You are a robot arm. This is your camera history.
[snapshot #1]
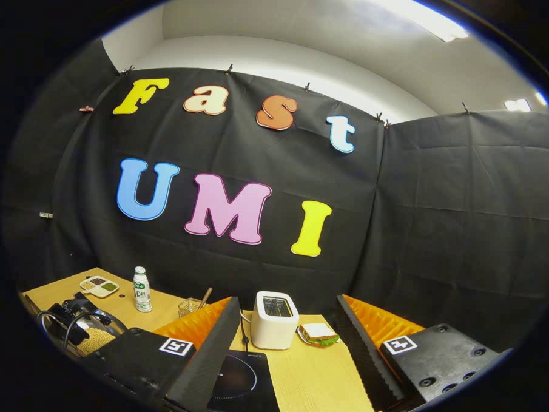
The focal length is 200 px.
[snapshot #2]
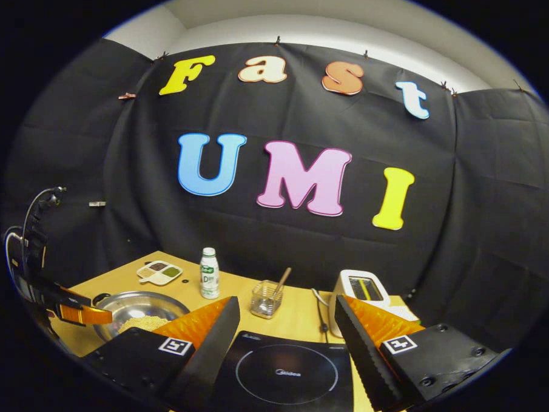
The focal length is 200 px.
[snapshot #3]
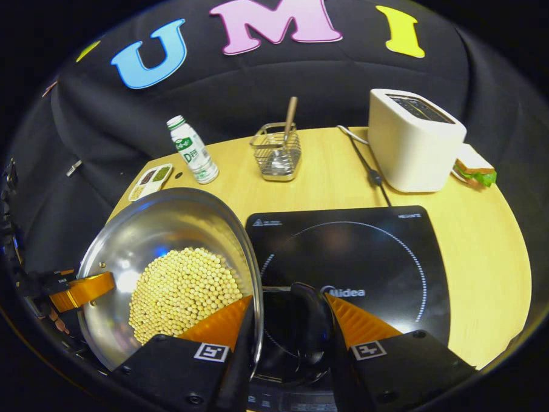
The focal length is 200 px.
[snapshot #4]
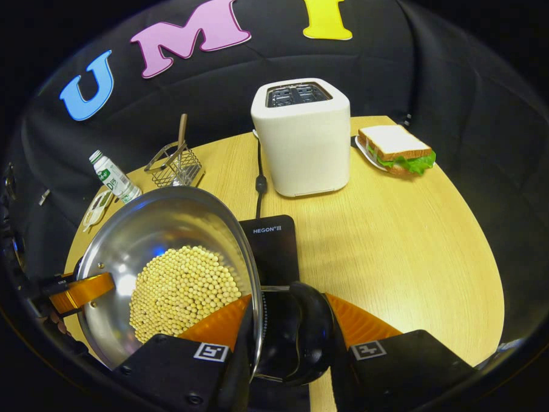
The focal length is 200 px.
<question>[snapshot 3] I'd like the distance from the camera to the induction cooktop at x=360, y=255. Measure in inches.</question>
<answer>8.5 in</answer>
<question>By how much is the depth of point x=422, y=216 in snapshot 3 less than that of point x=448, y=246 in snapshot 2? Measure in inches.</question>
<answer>18.6 in</answer>
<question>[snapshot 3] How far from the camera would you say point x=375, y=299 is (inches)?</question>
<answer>6.8 in</answer>
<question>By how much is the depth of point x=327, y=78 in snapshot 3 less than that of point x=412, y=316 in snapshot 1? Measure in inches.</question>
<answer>5.4 in</answer>
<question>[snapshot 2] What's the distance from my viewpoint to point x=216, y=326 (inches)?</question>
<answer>3.7 in</answer>
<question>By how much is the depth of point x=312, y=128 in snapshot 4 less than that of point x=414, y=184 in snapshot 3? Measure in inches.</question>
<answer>3.0 in</answer>
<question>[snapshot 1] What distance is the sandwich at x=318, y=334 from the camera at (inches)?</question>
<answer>20.4 in</answer>
